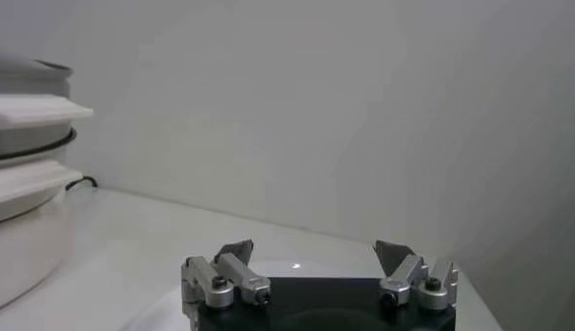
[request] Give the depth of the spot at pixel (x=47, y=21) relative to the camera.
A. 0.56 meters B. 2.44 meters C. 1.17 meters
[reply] A
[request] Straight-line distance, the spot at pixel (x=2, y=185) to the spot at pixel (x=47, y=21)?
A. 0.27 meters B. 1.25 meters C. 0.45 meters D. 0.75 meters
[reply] C
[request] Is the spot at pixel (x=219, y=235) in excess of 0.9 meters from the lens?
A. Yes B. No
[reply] B
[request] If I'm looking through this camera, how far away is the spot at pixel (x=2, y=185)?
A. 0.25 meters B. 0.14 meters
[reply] A
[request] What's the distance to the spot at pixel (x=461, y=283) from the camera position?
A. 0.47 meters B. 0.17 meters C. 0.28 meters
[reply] A
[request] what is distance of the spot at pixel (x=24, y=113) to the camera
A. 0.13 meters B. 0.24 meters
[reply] B
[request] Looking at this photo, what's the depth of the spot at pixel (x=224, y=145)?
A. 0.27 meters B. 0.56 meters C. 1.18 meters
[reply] B
